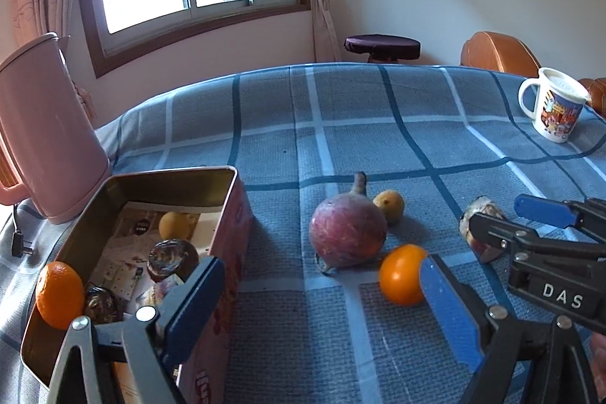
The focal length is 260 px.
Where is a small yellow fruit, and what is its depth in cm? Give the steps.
Position in the image: (390, 201)
Edges: (382, 191), (400, 218)
Size in the image = sqrt((400 - 382)^2 + (218 - 191)^2) = 32 px
Physical size ≈ 2.4 cm
Depth = focal length * physical size / size in the image = 260 * 2.4 / 32 = 19.5 cm
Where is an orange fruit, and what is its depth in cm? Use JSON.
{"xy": [399, 271], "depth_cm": 13.7}
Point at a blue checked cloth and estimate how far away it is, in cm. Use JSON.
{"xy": [330, 366], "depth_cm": 12.0}
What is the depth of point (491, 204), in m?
0.160
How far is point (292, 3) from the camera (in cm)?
175.1
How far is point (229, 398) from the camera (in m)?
0.105
